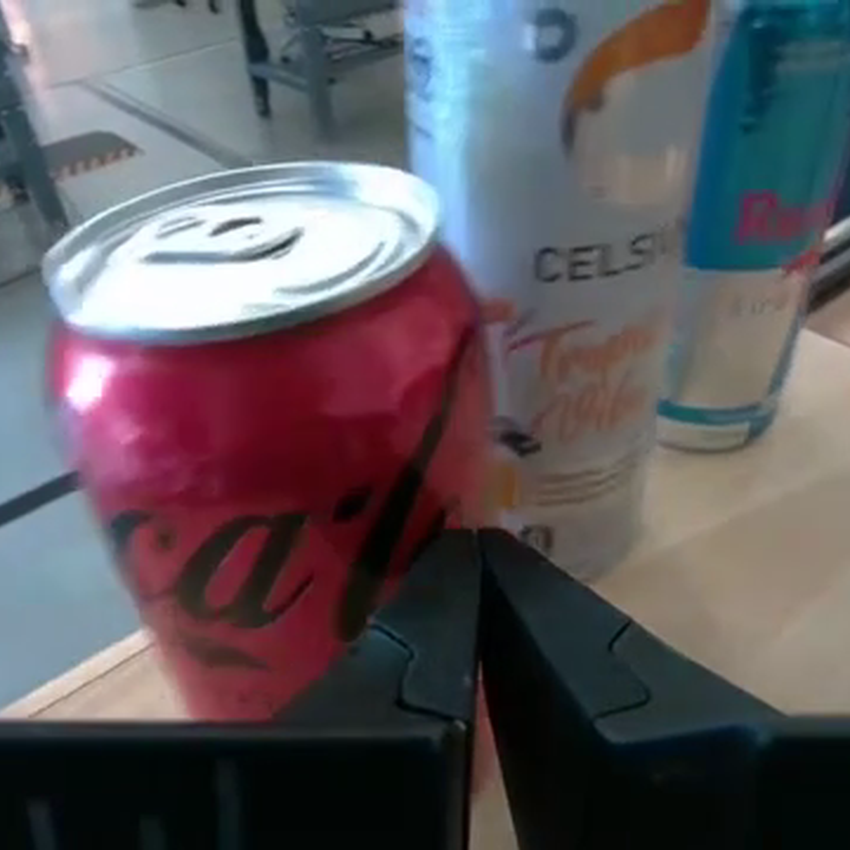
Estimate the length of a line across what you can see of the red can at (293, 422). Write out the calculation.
Physical size ≈ 5.5 cm
Edges: (91, 500), (482, 351)
Size in pixels = sqrt((482 - 91)^2 + (500 - 351)^2) = 418 px
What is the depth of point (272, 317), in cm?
8.6
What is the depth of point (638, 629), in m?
0.074
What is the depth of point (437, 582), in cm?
8.5
